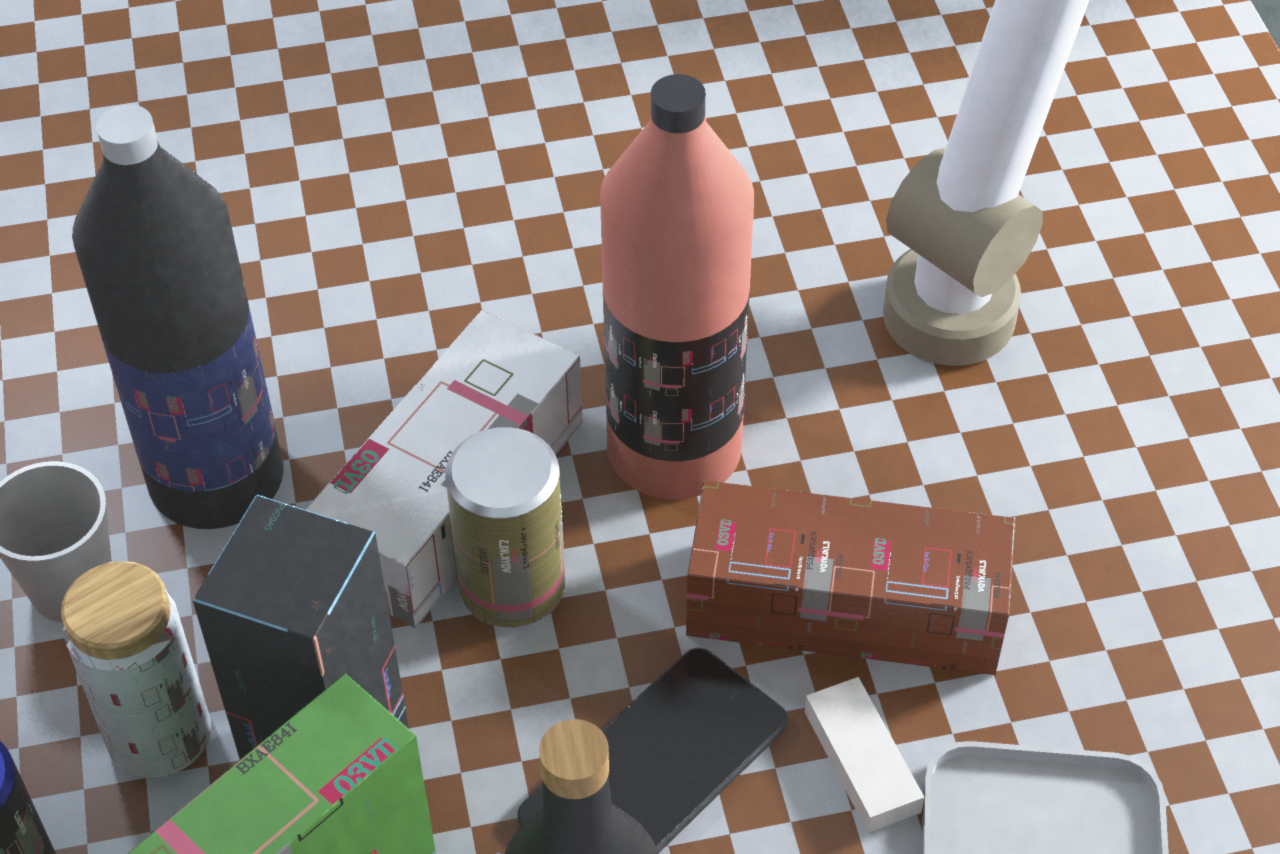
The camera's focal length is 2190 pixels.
Operator: From where this photo was taken, how far away is the block near (863, 754) in m?
Robot: 1.27 m
Operator: Give me the range from the camera to the box near (295, 618). [m]
Robot: 1.10 m
Operator: What's the distance to the spot at (34, 837) from the camera position in m?
Robot: 1.19 m
Operator: What distance separates the spot at (938, 325) from the camera in m?
Robot: 1.45 m
Operator: Which is farther out, the phone near (683, 743) or the spot at (284, 101)?
Robot: the spot at (284, 101)
